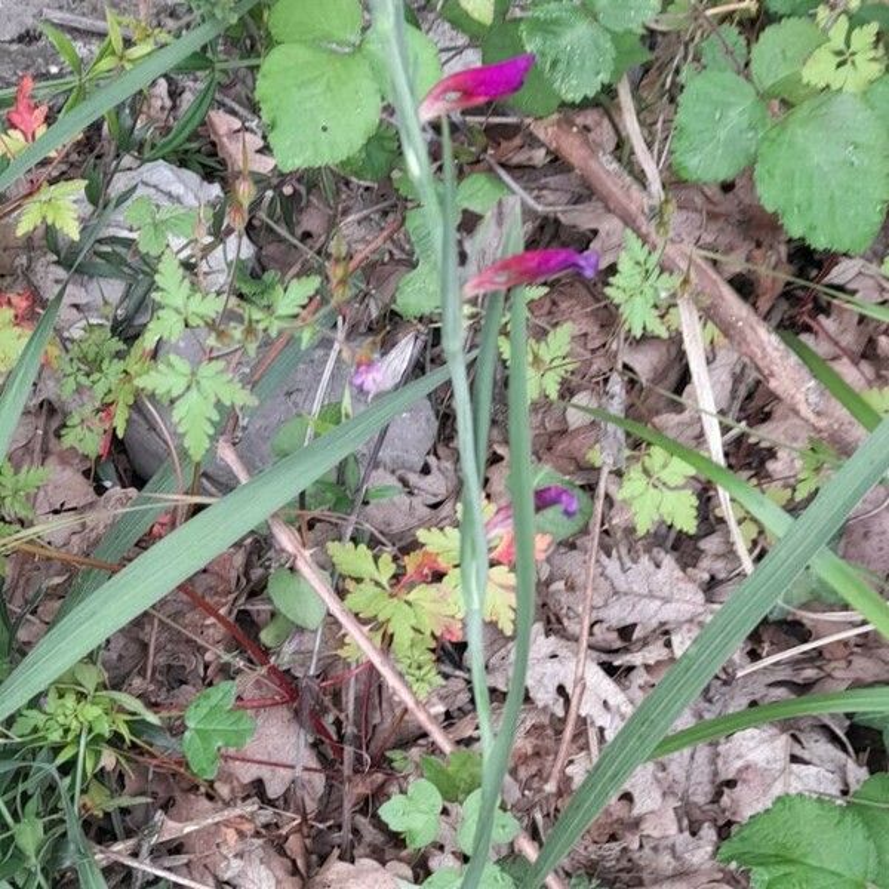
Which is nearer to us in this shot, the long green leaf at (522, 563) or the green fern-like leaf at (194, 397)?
long green leaf

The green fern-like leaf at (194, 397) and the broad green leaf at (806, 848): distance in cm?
30.4

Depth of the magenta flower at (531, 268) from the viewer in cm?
47.2

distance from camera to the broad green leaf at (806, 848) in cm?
61.8

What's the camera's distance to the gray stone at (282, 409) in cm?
78.7

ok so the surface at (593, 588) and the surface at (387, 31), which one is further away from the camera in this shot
surface at (593, 588)

